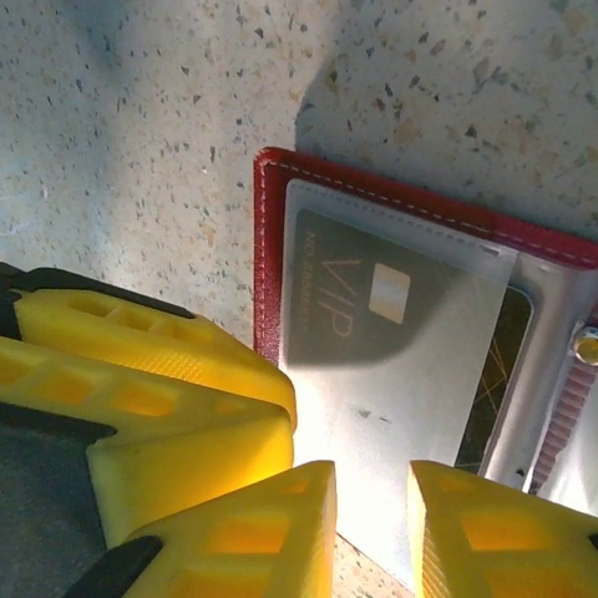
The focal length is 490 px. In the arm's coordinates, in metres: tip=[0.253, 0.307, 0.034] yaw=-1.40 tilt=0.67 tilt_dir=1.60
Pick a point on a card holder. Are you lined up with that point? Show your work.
Card holder: at (267, 237)
Where the gripper would land if lowered vertically: (420, 440)
Gap right in the image ≈ -0.046 m
Gap up in the image ≈ 0.038 m
Image right, in the arm's axes = (cos(yaw), sin(yaw)) = (cos(-1.40), sin(-1.40)) = (0.170, -0.985)
Image up, in the arm's axes = (-sin(yaw), cos(yaw)) = (0.985, 0.170)
Move = gap right × image right + gap up × image up = -0.046 × (0.170, -0.985) + 0.038 × (0.985, 0.170) = (0.030, 0.052) m
Goal = tip + move = (0.253, 0.307) + (0.030, 0.052) = (0.283, 0.359) m
Length of the move = √(0.030² + 0.052²) = 0.060 m
Lined up (within 0.02 m)? 0.060 ≥ 0.02, so no
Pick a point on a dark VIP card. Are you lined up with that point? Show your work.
Dark VIP card: at (350, 293)
Where the gripper would land if lowered vertically: (420, 440)
Gap right in the image ≈ -0.018 m
Gap up in the image ≈ 0.030 m
Image right, in the arm's axes = (cos(yaw), sin(yaw)) = (cos(-1.40), sin(-1.40)) = (0.170, -0.985)
Image up, in the arm's axes = (-sin(yaw), cos(yaw)) = (0.985, 0.170)
Move = gap right × image right + gap up × image up = -0.018 × (0.170, -0.985) + 0.030 × (0.985, 0.170) = (0.026, 0.023) m
Goal = tip + move = (0.253, 0.307) + (0.026, 0.023) = (0.279, 0.330) m
Length of the move = √(0.026² + 0.023²) = 0.035 m
Lined up (within 0.02 m)? 0.035 ≥ 0.02, so no
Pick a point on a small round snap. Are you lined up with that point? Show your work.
Small round snap: at (593, 349)
Where the gripper would land if lowered vertically: (420, 440)
Gap right in the image ≈ 0.030 m
Gap up in the image ≈ 0.029 m
Image right, in the arm's axes = (cos(yaw), sin(yaw)) = (cos(-1.40), sin(-1.40)) = (0.170, -0.985)
Image up, in the arm's axes = (-sin(yaw), cos(yaw)) = (0.985, 0.170)
Move = gap right × image right + gap up × image up = 0.030 × (0.170, -0.985) + 0.029 × (0.985, 0.170) = (0.034, -0.025) m
Goal = tip + move = (0.253, 0.307) + (0.034, -0.025) = (0.287, 0.282) m
Length of the move = √(0.034² + (-0.025)²) = 0.042 m
Lined up (within 0.02 m)? 0.042 ≥ 0.02, so no
